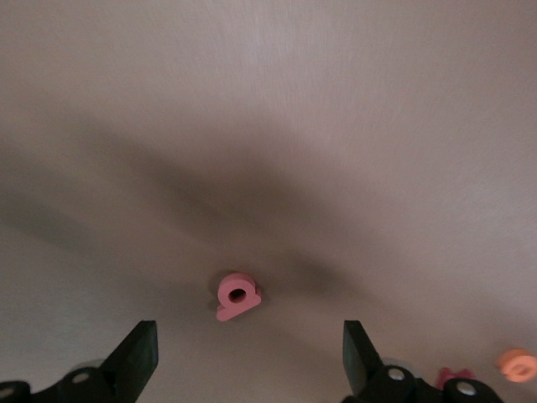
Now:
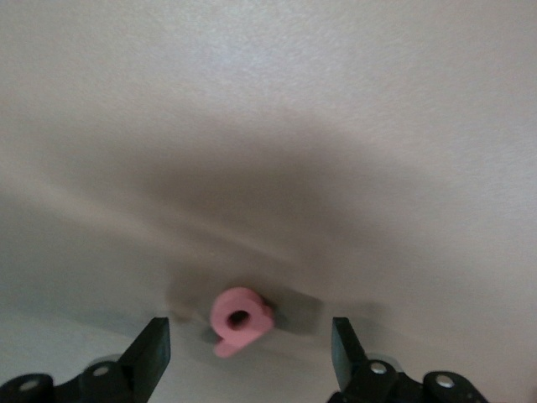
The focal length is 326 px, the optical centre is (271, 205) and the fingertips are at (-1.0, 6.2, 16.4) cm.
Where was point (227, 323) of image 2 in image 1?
[228, 297]
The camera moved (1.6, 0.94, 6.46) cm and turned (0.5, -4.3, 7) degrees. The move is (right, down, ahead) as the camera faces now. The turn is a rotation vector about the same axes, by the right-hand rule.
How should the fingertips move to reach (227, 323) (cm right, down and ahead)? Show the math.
Same point in image 1: (228, 297)
Lens distortion: small
With the camera's turn undone = (228, 297) rotated by (-0.5, 4.3, -7) degrees = (264, 303)
Disparity in x = 264 - 227 = 37 px
Pixels from centre = 264 - 271 = -7 px
Depth = (focal length × move right - pixels from centre × move ahead) / disparity = (326 × 1.6 - (-7) × 6.46) / 37 = (521.6 - (-45.22)) / 37 = 566.82 / 37 = 15.3 cm
Right of the camera = (x - centre x) × depth / focal length = (227 - 271) × 15.3 / 326 = -2.1 cm
Down from the camera = (y - centre y) × depth / focal length = (323 - 205) × 15.3 / 326 = 5.5 cm
Offset = (right, down, depth) - fingertips = (-2.1, 5.5, 15.3) - (-1.0, 6.2, 16.4) = (-1.1, -0.7, -1.1) cm
Would closing now pinch that exact spot? yes
